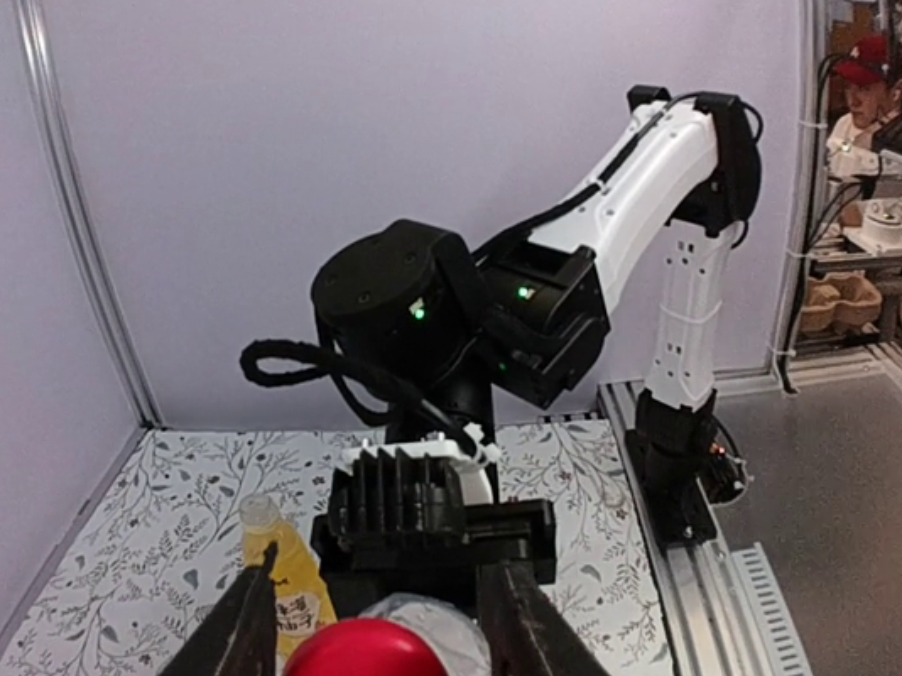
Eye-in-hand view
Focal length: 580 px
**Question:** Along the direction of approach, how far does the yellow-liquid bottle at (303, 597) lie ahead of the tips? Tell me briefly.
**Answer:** Roughly 20.8 cm.

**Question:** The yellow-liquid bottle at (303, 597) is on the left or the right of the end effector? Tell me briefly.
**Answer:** Should be left.

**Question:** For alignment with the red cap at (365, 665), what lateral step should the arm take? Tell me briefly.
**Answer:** From here, 0.3 cm to the left.

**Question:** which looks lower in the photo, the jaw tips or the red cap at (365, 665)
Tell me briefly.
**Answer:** The red cap at (365, 665) is lower in the photo.

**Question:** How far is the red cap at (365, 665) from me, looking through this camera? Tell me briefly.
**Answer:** About 9.5 cm from the camera.

